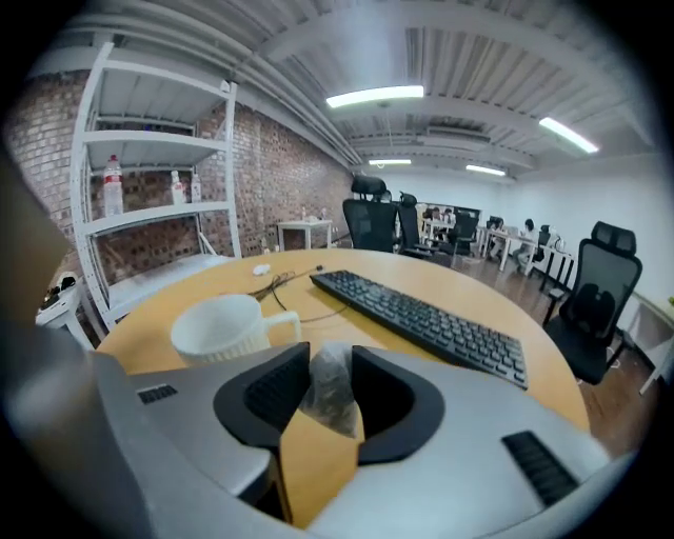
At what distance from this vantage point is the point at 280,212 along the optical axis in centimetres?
219.7

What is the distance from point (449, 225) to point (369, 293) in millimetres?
3742

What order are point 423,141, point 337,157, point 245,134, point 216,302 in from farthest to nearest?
1. point 337,157
2. point 423,141
3. point 245,134
4. point 216,302

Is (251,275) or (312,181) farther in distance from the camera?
(312,181)

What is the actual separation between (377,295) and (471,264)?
11.695ft

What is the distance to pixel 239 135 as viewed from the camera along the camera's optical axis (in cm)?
130.1

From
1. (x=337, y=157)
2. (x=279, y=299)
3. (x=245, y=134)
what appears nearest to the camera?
(x=279, y=299)

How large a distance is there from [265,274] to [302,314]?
241mm

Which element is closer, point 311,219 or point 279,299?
point 279,299

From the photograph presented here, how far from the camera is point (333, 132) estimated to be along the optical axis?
243.7cm

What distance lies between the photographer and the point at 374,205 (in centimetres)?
120.8

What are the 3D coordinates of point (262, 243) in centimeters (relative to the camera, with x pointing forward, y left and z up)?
(197.9, 98.8, 30.6)

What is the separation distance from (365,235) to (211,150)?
1.233 metres

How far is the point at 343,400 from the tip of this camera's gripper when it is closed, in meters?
0.044

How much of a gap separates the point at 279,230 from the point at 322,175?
5.725 ft

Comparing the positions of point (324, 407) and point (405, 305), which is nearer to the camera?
point (324, 407)

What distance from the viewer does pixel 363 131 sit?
289.0 centimetres

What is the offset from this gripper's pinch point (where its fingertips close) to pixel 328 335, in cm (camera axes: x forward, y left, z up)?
(13.6, 0.8, -5.7)

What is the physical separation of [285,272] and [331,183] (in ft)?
11.718

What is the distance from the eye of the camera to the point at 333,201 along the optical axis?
3.678 m

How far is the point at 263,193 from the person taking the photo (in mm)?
1848

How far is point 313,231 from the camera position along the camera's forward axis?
119.18 inches

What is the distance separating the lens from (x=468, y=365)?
0.467 feet

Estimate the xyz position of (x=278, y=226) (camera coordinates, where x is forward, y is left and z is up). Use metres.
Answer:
(2.144, 0.835, 0.567)

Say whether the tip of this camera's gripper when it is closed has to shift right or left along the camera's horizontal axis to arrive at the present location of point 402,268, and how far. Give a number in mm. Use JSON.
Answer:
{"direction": "right", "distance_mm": 225}

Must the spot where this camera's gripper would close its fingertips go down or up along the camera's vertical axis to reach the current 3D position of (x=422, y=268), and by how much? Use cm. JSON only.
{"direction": "up", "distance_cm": 4.5}

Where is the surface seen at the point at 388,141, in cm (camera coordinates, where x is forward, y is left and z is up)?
(308.6, -119.1, 295.4)
